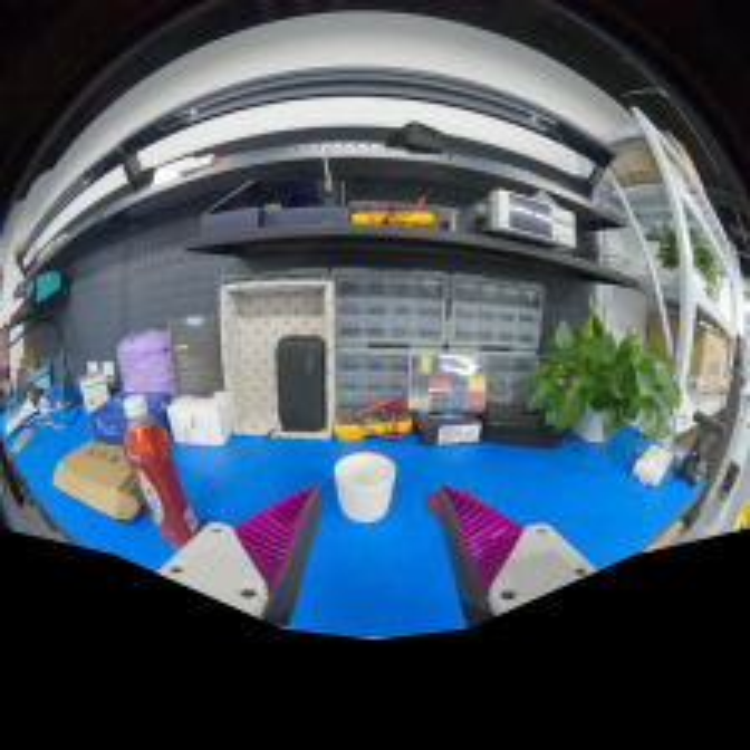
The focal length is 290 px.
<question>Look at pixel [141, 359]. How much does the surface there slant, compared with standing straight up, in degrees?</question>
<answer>3</answer>
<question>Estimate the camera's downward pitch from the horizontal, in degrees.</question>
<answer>16</answer>
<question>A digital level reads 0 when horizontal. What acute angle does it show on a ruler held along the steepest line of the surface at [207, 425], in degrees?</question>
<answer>89</answer>
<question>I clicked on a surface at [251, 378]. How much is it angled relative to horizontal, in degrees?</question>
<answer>90</answer>
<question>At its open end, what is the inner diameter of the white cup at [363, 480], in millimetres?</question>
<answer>78</answer>
